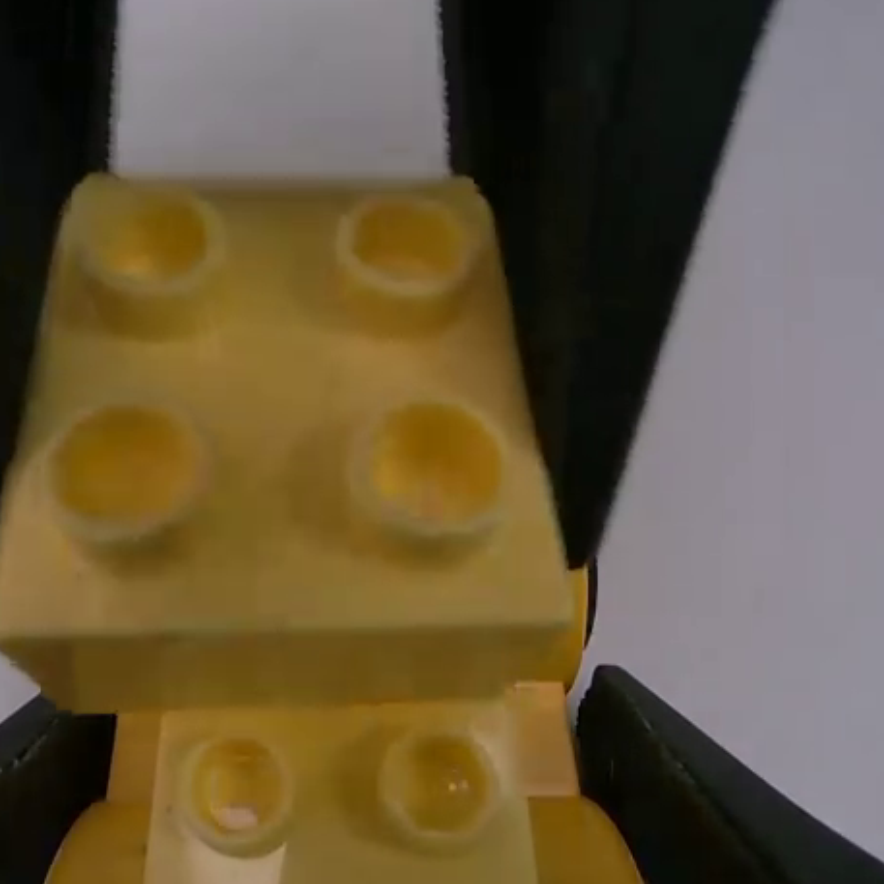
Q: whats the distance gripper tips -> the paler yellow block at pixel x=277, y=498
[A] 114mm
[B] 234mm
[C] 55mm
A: [C] 55mm
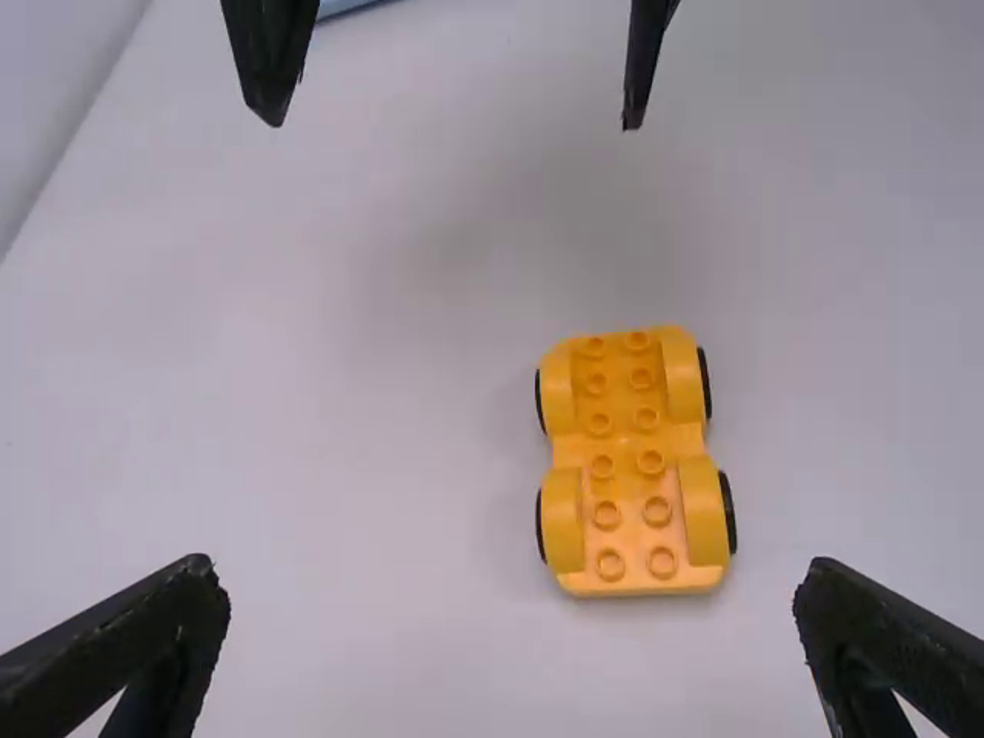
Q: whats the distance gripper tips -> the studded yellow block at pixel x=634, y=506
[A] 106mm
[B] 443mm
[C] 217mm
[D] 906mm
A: [A] 106mm
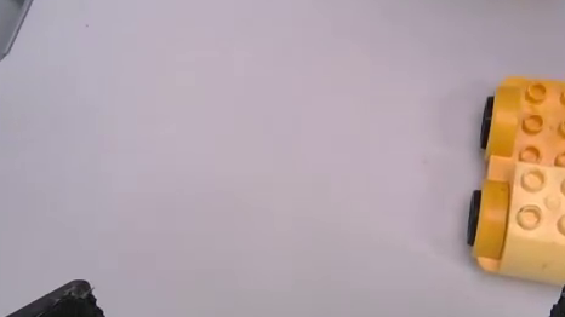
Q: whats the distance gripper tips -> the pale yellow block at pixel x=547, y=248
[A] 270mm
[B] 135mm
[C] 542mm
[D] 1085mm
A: [B] 135mm
